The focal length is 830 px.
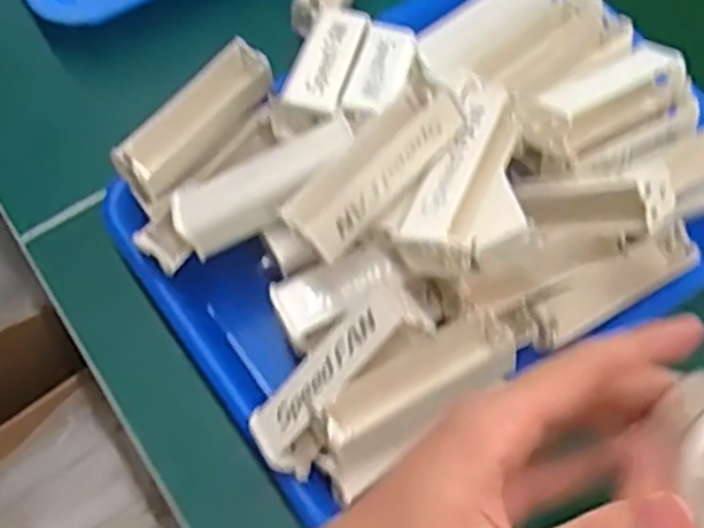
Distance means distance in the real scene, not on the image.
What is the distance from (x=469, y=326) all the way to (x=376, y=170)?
9.3 cm

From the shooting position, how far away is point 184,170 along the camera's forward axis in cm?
47.2

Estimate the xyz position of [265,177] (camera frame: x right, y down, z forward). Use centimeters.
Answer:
(-4.4, -4.5, 43.0)

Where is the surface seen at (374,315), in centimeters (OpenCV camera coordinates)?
(1.1, 2.4, 39.1)

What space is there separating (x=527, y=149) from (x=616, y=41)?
0.090 meters

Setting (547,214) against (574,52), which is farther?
(574,52)

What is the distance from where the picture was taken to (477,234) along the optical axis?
1.319ft

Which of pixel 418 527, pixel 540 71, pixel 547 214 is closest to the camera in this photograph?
pixel 418 527

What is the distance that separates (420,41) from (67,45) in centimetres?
25.4

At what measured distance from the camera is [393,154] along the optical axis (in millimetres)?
393

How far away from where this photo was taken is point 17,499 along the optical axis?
0.799 metres

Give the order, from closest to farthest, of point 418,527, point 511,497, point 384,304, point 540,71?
point 418,527
point 511,497
point 384,304
point 540,71

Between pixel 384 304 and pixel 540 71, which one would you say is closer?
pixel 384 304

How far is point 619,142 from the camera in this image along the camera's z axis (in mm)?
461

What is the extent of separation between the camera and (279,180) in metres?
0.431

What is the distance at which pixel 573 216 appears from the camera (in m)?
0.430

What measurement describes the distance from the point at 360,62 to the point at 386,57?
2.2cm

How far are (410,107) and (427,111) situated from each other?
0.012 meters

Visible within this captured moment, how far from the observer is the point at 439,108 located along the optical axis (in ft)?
1.295

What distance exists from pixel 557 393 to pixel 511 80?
0.249m

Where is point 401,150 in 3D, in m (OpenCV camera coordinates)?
(0.024, -0.054, 0.394)

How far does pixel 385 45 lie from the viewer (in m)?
0.492
